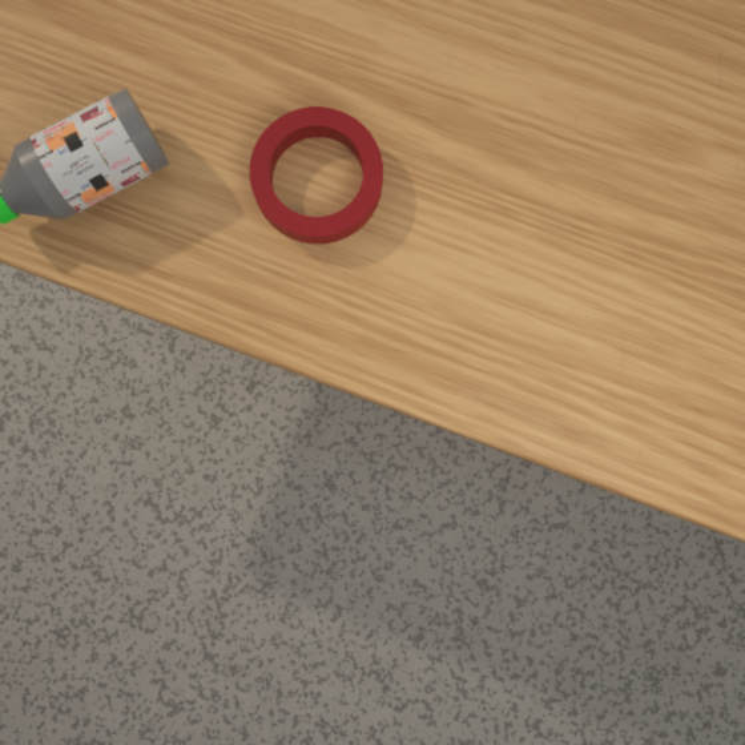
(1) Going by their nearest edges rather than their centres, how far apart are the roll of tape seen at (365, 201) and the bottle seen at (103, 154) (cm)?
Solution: approximately 6.4 centimeters
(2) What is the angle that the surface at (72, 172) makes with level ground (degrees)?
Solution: approximately 34 deg
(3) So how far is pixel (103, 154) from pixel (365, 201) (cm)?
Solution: approximately 20.3 centimeters
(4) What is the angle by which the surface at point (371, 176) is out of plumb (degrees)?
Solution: approximately 90 deg
